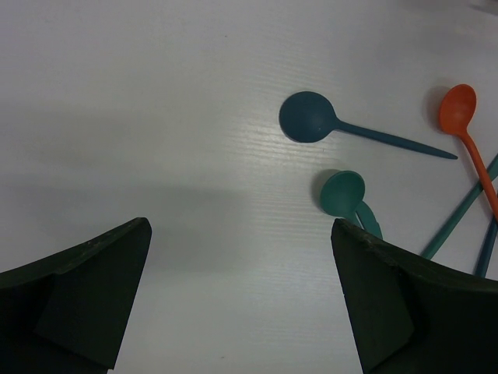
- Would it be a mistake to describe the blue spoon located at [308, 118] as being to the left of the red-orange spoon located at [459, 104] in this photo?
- no
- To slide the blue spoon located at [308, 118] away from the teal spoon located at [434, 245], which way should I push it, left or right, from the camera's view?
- left
